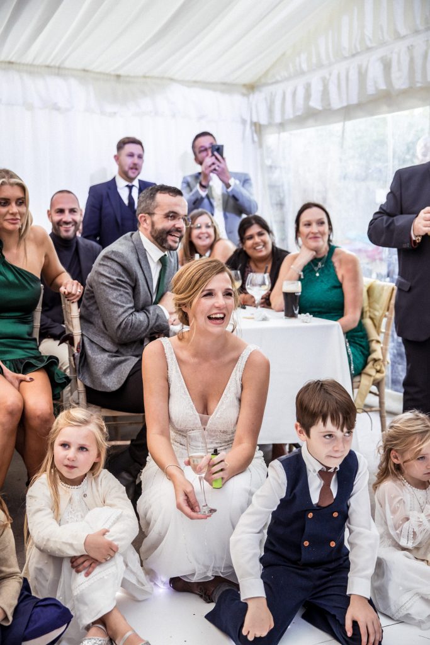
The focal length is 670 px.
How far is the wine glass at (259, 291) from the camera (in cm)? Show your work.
Endpoints: (257, 272), (257, 306)
True span: about 16.0 cm
Span in pixels = 306 - 272 = 34 px
Depth = focal length * true span / span in pixels = 670 * 16.0 / 34 = 315.3 cm
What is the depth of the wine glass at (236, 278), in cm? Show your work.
Endpoints: (231, 270), (237, 290)
True span: about 9.7 cm
Span in pixels = sqrt((237 - 231)^2 + (290 - 270)^2) = 21 px
Depth = focal length * true span / span in pixels = 670 * 9.7 / 21 = 309.5 cm
